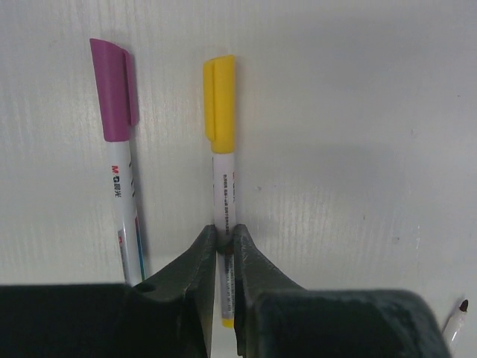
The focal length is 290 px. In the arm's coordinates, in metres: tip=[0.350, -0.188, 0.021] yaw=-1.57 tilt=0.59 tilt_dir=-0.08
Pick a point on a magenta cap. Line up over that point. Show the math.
Magenta cap: pixel (112, 60)
Where the gripper would land: (226, 230)
Error right in the image ≈ -0.046 m
Error up in the image ≈ 0.079 m
Image right, in the arm's axes = (cos(yaw), sin(yaw)) = (cos(-1.57), sin(-1.57)) = (0.001, -1.000)
Image up, in the arm's axes = (-sin(yaw), cos(yaw)) = (1.000, 0.001)
Move = error right × image right + error up × image up = -0.046 × (0.001, -1.000) + 0.079 × (1.000, 0.001) = (0.079, 0.046) m
Target = tip + move = (0.350, -0.188) + (0.079, 0.046) = (0.429, -0.142) m
Distance to move = √(0.079² + 0.046²) = 0.091 m
Lined up already (within 0.02 m)? 0.091 ≥ 0.02, so no
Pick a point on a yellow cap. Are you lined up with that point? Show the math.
Yellow cap: pixel (219, 70)
Where the gripper would land: (226, 230)
Error right in the image ≈ -0.002 m
Error up in the image ≈ 0.075 m
Image right, in the arm's axes = (cos(yaw), sin(yaw)) = (cos(-1.57), sin(-1.57)) = (0.001, -1.000)
Image up, in the arm's axes = (-sin(yaw), cos(yaw)) = (1.000, 0.001)
Move = error right × image right + error up × image up = -0.002 × (0.001, -1.000) + 0.075 × (1.000, 0.001) = (0.075, 0.002) m
Target = tip + move = (0.350, -0.188) + (0.075, 0.002) = (0.425, -0.186) m
Distance to move = √(0.075² + 0.002²) = 0.075 m
Lined up (within 0.02 m)? 0.075 ≥ 0.02, so no
